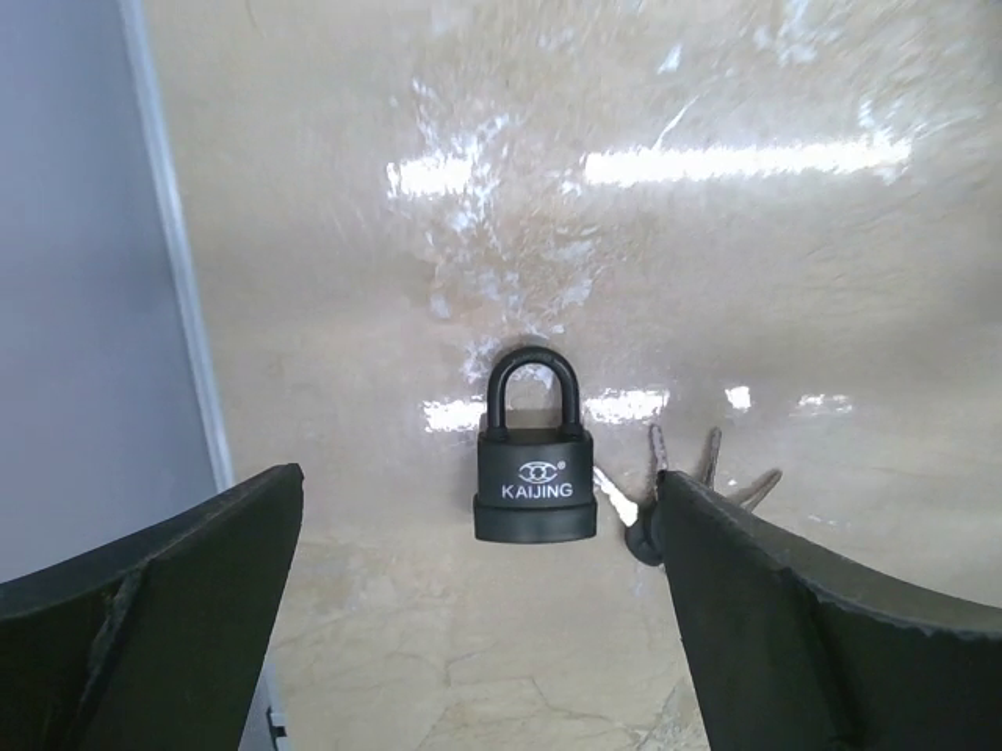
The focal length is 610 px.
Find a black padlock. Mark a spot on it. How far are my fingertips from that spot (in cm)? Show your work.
Where the fingertips would meet: pixel (477, 481), depth: about 14.8 cm
Black padlock: pixel (534, 496), depth: about 27.3 cm
Ahead = object depth - fingertip depth = 27.3 - 14.8 = 12.5 cm
Right of the fingertips: about 1.9 cm
Down from the fingertips: about 2.7 cm
Straight-line distance = sqrt(ahead^2 + right^2 + down^2) = sqrt(12.5^2 + 1.9^2 + 2.7^2) = 12.9 cm
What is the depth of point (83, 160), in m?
0.242
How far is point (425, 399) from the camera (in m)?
0.289
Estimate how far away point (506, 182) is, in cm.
26.4
